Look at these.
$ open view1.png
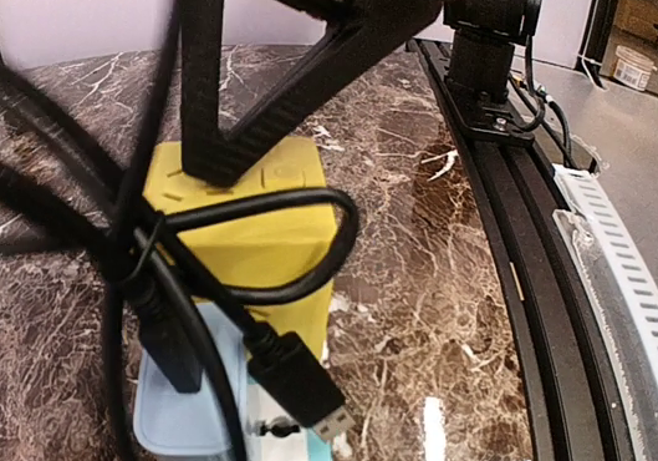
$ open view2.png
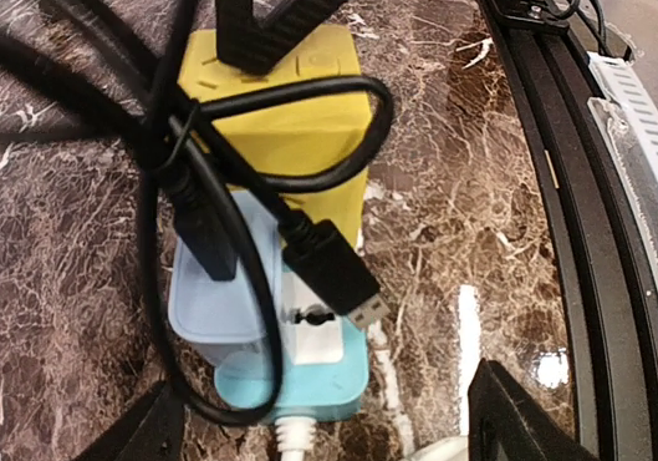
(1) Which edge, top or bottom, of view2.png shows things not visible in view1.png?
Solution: bottom
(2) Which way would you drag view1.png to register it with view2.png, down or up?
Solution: up
